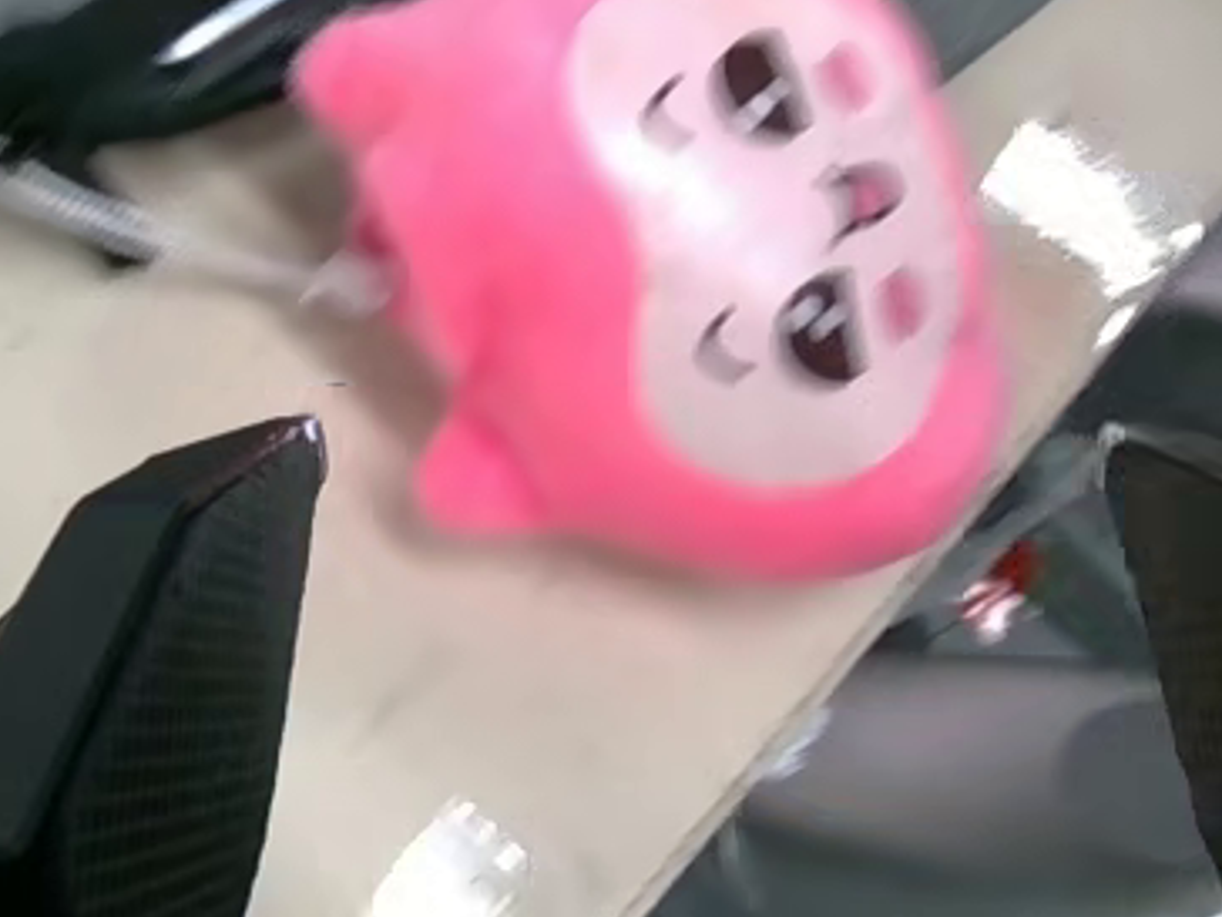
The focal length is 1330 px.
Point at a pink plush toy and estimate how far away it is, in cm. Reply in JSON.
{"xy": [666, 206], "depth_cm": 16.1}
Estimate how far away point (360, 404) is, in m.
0.178
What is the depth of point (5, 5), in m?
0.194
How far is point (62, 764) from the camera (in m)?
0.061
